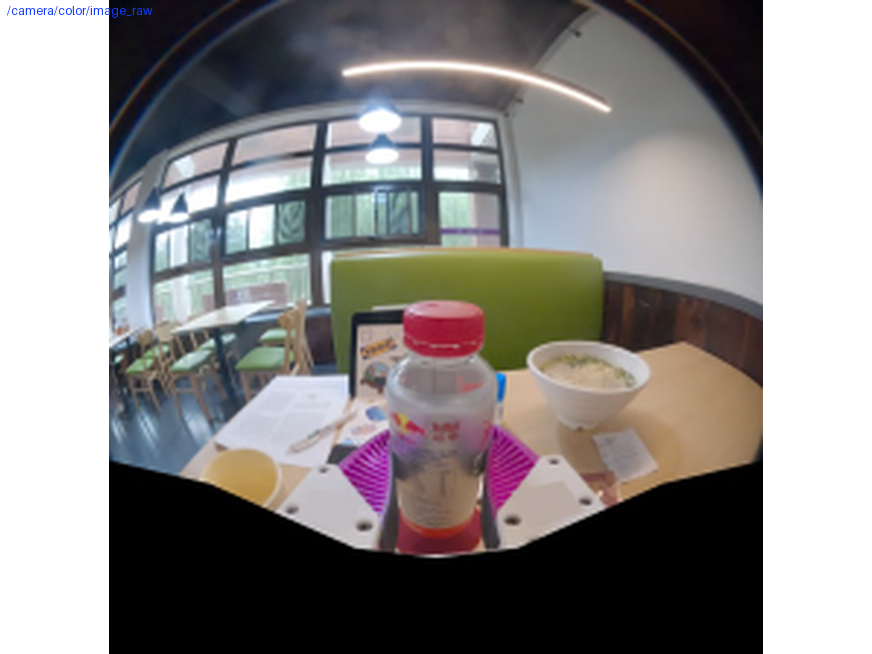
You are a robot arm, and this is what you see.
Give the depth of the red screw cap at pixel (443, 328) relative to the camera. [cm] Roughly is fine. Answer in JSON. {"value_cm": 9}
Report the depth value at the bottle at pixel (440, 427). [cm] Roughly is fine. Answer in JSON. {"value_cm": 9}
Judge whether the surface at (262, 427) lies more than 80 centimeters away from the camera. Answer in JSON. {"value": false}
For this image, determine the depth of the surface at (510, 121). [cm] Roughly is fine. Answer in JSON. {"value_cm": 204}
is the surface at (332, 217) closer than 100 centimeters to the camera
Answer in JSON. {"value": false}
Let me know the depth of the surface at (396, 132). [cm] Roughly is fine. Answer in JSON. {"value_cm": 230}
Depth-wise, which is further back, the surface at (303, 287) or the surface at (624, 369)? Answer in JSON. {"value": "surface at (303, 287)"}
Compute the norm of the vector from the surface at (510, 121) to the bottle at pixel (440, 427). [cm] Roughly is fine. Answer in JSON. {"value_cm": 313}
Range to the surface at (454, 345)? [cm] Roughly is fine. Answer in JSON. {"value_cm": 9}
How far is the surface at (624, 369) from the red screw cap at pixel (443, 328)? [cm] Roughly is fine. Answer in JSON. {"value_cm": 36}
